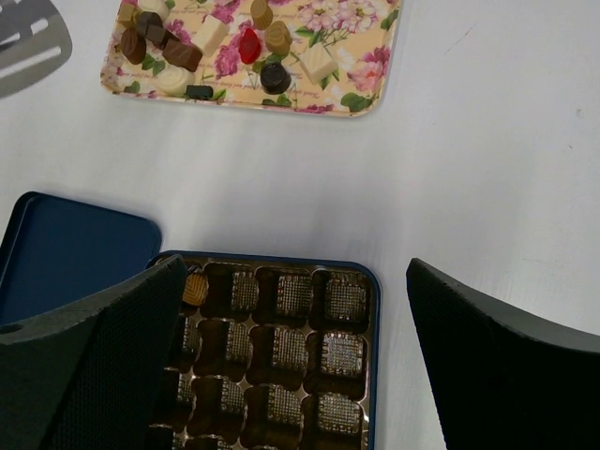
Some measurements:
If the robot pushed the blue lid at [67, 248] sideways toward the brown chocolate at [182, 55], would it push to the right or left, as seen by the camera? right
Tapping the blue lid at [67, 248] on its right side as the camera sees it: will that move the blue lid at [67, 248] away from the brown chocolate at [182, 55]? yes
